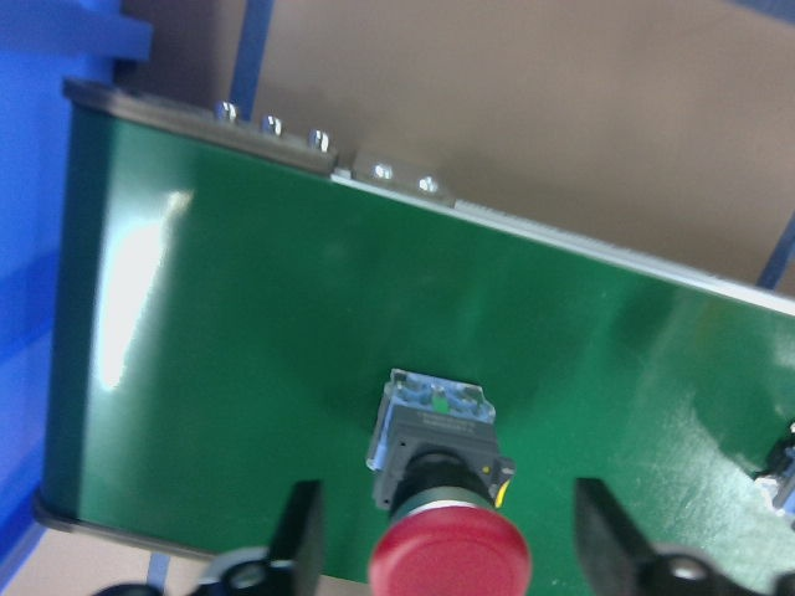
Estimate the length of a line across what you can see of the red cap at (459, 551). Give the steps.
Actual span ≈ 4.0 cm
Endpoints: (374, 551), (528, 551)
Span in pixels = 528 - 374 = 154 px
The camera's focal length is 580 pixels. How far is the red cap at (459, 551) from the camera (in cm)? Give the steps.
Distance from the camera = focal length × actual span / span in pixels = 580 × 4.0 / 154 = 15.1 cm
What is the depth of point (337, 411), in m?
0.20
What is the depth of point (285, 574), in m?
0.11
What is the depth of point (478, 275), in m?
0.18
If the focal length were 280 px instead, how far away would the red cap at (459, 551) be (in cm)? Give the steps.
Distance from the camera = focal length × actual span / span in pixels = 280 × 4.0 / 154 = 7.3 cm
